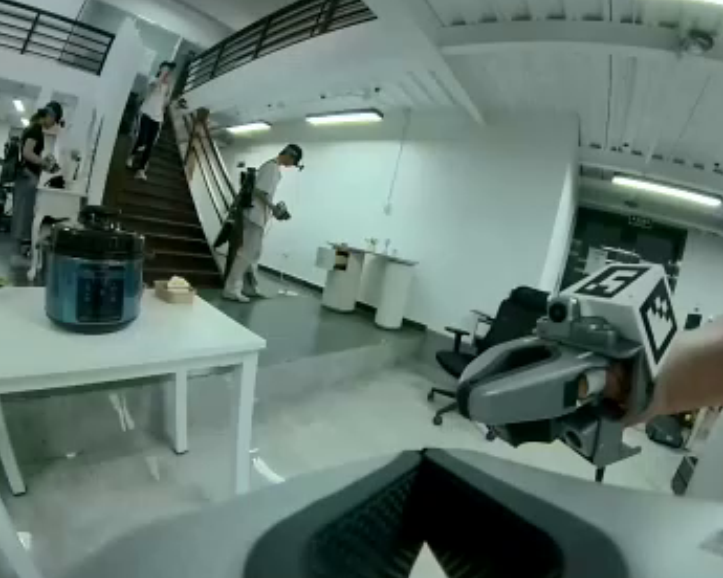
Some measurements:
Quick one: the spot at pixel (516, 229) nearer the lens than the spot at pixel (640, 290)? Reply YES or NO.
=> NO.
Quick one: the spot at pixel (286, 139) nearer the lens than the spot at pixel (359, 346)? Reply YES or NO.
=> NO.
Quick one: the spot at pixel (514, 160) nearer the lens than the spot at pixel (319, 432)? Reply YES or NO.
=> NO.
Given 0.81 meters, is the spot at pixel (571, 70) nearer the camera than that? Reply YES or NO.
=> NO.
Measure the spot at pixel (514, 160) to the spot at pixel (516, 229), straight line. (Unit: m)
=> 0.74
